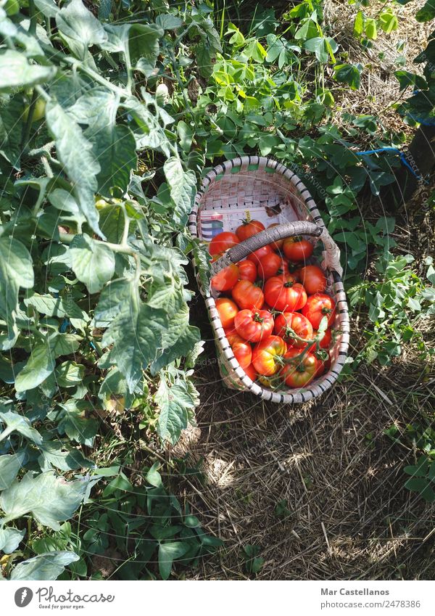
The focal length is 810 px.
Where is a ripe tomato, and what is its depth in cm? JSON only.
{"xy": [285, 293], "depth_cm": 139.1}
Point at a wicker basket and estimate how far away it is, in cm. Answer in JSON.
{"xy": [293, 219], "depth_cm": 150.7}
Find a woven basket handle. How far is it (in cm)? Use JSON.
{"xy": [264, 241], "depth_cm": 131.8}
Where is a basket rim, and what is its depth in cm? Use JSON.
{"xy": [336, 278], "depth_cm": 141.0}
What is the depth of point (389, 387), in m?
1.44
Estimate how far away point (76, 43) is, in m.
0.94
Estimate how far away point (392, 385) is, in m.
1.45
